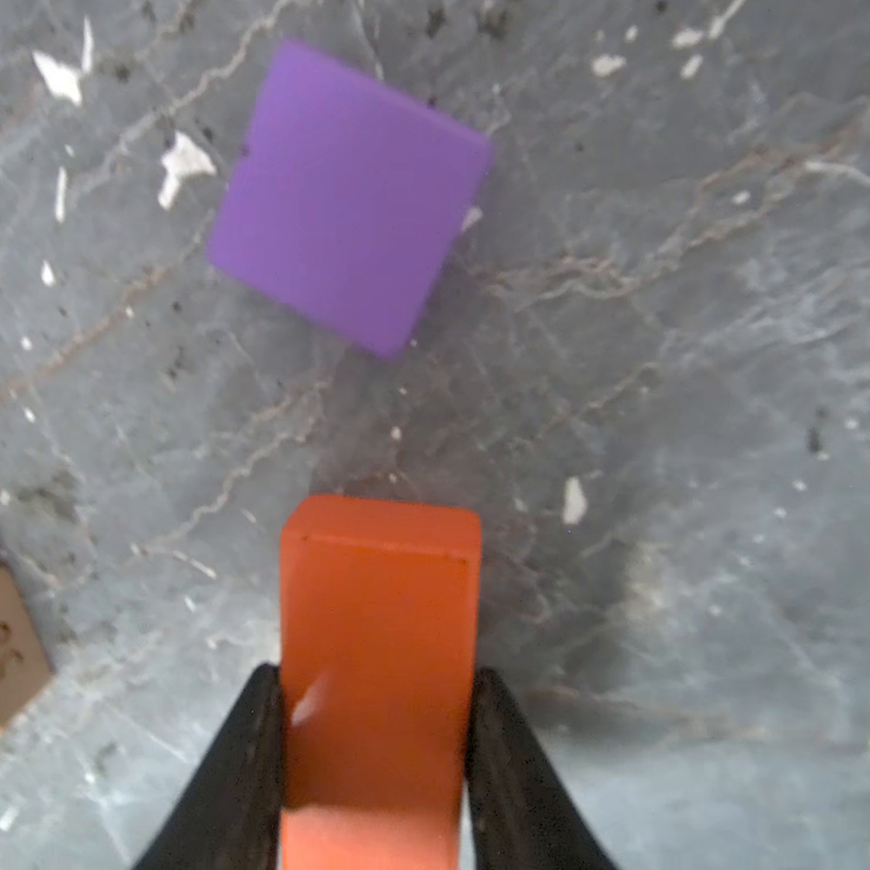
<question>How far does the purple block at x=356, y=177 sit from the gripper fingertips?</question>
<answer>~78 mm</answer>
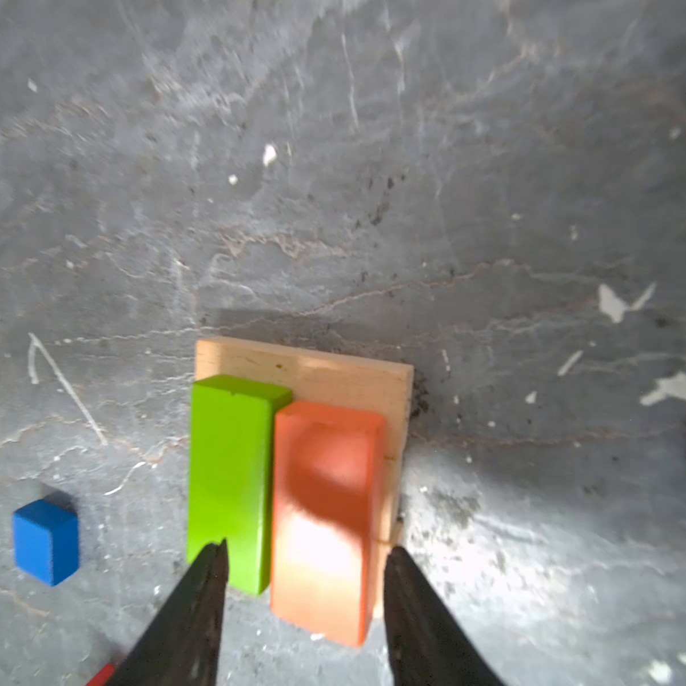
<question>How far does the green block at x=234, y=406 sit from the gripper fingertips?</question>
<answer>~44 mm</answer>
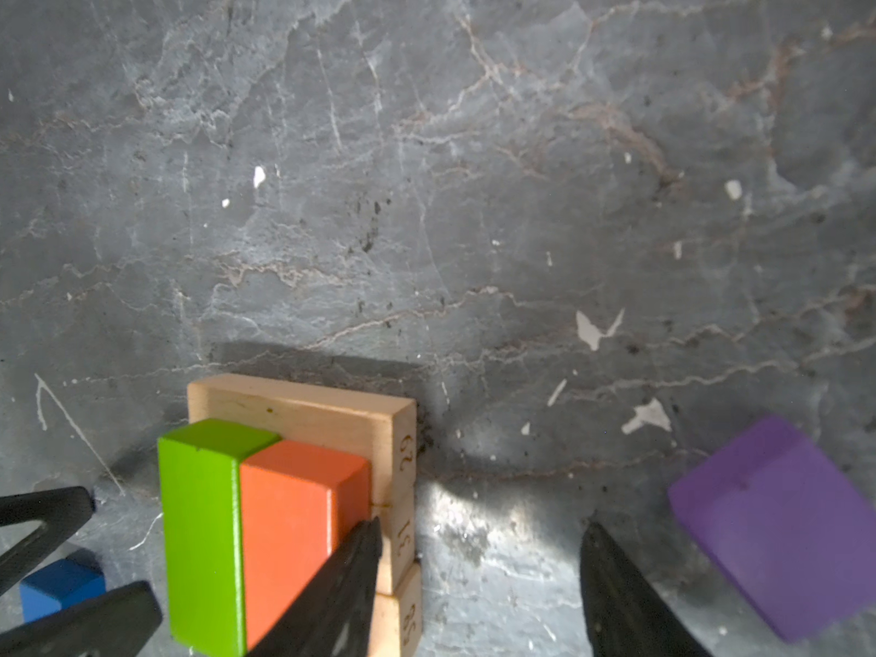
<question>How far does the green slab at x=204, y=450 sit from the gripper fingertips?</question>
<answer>~74 mm</answer>
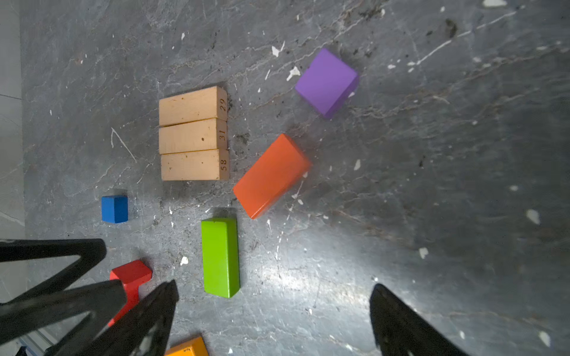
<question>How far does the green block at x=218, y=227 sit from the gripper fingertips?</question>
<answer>~88 mm</answer>
